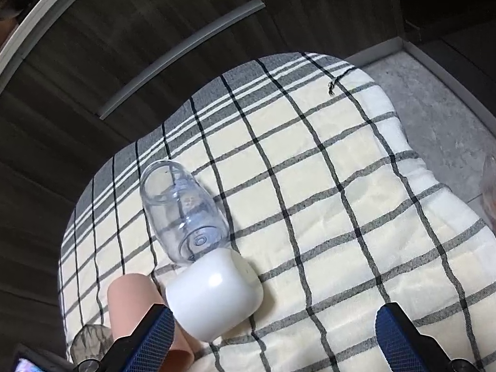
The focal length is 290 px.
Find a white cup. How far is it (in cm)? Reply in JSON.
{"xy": [216, 293], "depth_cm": 22.1}
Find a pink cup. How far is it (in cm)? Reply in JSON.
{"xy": [132, 293], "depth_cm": 26.6}
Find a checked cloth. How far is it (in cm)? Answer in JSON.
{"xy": [342, 222], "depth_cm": 26.1}
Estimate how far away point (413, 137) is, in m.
0.774
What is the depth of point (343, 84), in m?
0.317
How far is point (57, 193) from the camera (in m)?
0.903
